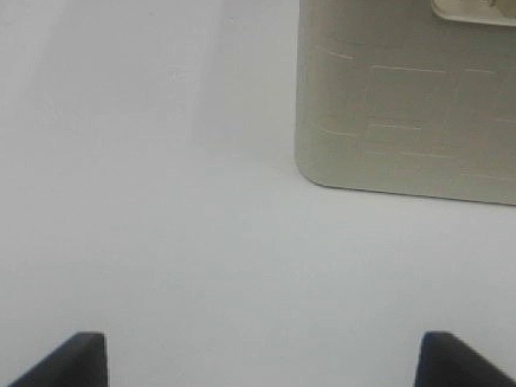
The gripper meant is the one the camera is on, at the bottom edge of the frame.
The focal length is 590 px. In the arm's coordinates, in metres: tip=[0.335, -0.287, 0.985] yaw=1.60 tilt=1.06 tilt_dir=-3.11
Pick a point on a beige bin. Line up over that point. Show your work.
Beige bin: at (451, 101)
Going straight down, the gripper lands: below the image
Gap right in the image ≈ 0.127 m
Gap up in the image ≈ 0.249 m
Image right, in the arm's axes = (cos(yaw), sin(yaw)) = (cos(1.60), sin(1.60)) = (-0.029, 1.000)
Image up, in the arm's axes = (-sin(yaw), cos(yaw)) = (-1.000, -0.029)
Move = gap right * image right + gap up * image up = 0.127 * (-0.029, 1.000) + 0.249 * (-1.000, -0.029) = (-0.253, 0.120) m
Goal = tip + move = (0.335, -0.287) + (-0.253, 0.120) = (0.082, -0.167) m
Distance to move = sqrt((-0.253)^2 + 0.120^2) = 0.280 m
Lined up to begin with (within 0.02 m)? 0.280 >= 0.02, so no
